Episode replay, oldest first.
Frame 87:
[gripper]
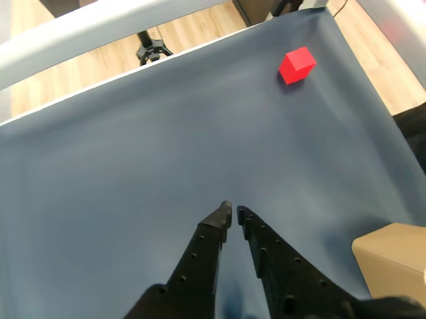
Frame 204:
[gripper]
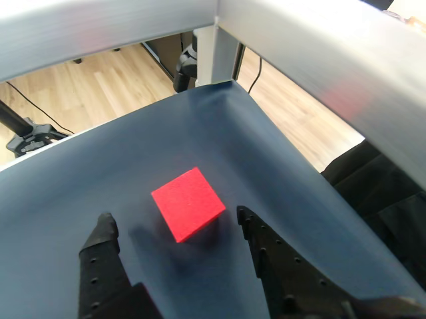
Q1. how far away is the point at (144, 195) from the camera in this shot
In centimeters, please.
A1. 15.2

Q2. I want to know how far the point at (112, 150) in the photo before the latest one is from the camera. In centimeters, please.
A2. 22.8

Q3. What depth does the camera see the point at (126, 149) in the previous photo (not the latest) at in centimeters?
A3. 22.8

